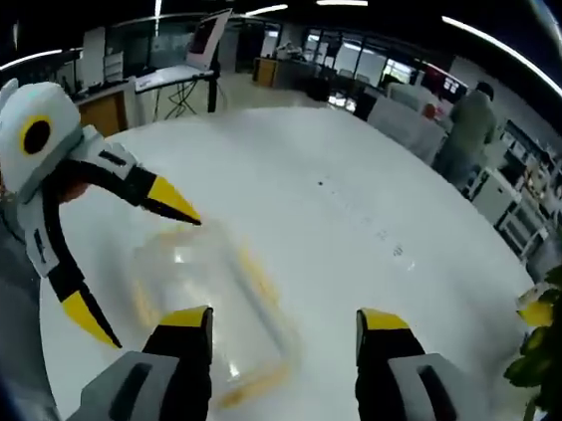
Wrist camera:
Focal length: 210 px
Range to the spot at pixel (389,305) (meters)? -> 0.25
From the camera, how far is the spot at pixel (279,56) (meters)? -> 4.29
Camera-to-spot at pixel (144,217) range (meters)? -> 0.29
Using depth, how far is the spot at pixel (306,177) from the spot at pixel (301,154) (meters)? -> 0.10
Is the spot at pixel (163,356) in excess of 0.09 m from the lens? (Y/N) -> N
Tell me how far into the scene the spot at pixel (306,177) sits, measured from the camera. (Unit: meters) -> 0.44
Next, the distance between the spot at pixel (279,56) and the spot at pixel (163,356). (Unit: meters) -> 5.79
Measure the straight-line distance from the spot at pixel (389,305) to the spot at pixel (144,217). (Unit: meters) -> 0.40
